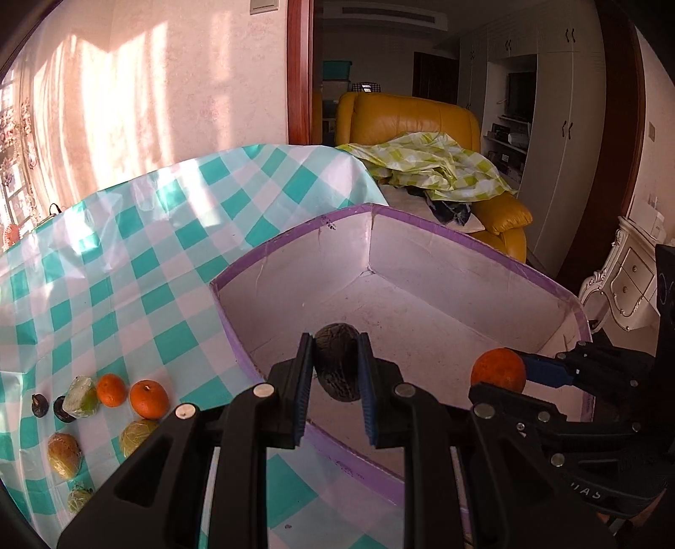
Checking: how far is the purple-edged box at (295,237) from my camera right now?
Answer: approx. 28.5 centimeters
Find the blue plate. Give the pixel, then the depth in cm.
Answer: not found
